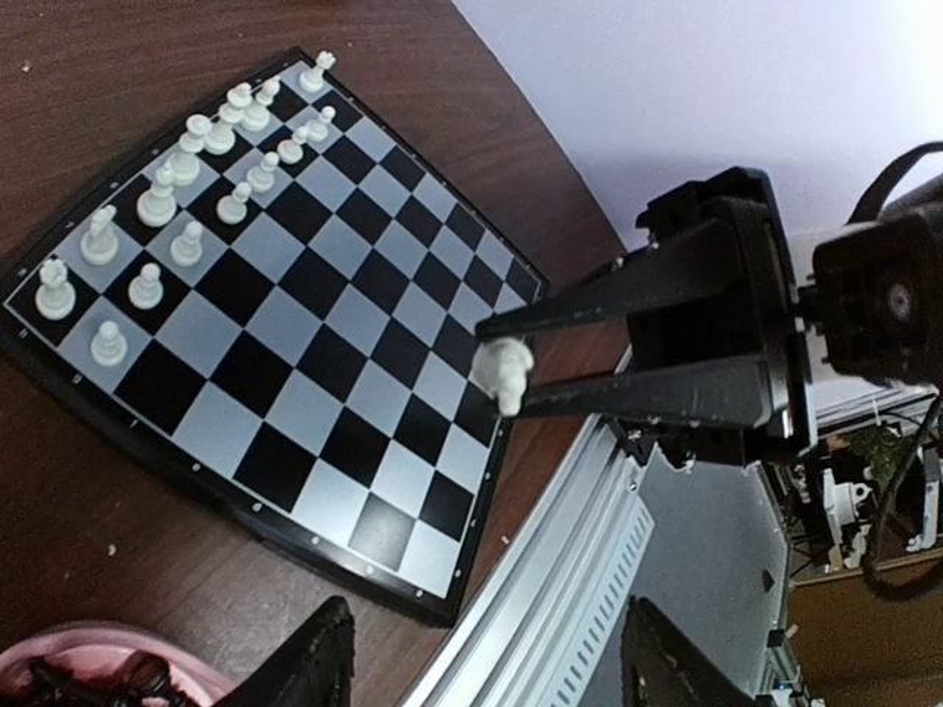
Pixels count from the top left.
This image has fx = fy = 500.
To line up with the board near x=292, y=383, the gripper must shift left.
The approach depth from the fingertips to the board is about 14 centimeters.
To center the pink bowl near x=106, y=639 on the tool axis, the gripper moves 13 centimeters to the left and 4 centimeters down.
